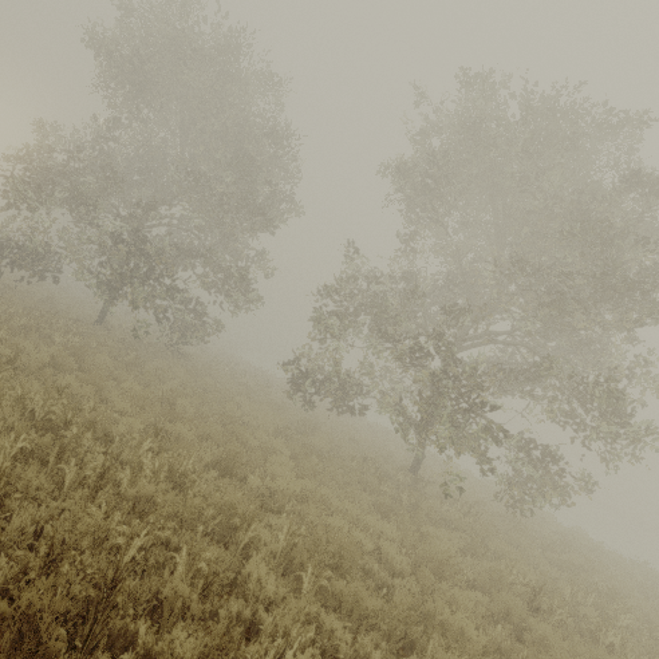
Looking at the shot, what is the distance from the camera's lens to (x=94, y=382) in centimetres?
928

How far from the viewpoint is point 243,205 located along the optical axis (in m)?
16.4

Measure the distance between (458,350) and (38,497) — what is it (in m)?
13.4

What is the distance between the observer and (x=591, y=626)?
7929 millimetres

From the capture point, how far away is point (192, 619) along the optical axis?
12.7 feet

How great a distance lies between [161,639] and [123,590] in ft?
1.83

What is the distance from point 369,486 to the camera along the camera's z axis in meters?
11.5

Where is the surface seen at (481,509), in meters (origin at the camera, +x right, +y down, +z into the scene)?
(4.82, 5.74, 14.21)

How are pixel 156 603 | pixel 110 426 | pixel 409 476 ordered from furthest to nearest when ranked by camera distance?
pixel 409 476 → pixel 110 426 → pixel 156 603

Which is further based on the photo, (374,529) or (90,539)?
(374,529)

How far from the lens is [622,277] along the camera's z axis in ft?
37.1

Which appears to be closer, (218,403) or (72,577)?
(72,577)

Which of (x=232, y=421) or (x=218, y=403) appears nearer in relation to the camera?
(x=232, y=421)

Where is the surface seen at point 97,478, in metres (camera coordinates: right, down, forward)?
(-2.83, 1.81, 5.10)

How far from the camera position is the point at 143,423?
28.1ft

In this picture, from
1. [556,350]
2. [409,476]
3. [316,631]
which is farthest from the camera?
[556,350]

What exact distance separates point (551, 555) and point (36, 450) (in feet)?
45.0

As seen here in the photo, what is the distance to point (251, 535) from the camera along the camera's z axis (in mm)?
5462

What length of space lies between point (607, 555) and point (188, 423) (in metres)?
18.2

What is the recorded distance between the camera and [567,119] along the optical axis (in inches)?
520

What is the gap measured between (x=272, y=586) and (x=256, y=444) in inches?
228

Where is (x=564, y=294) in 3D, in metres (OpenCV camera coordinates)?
(5.98, -0.93, 11.33)
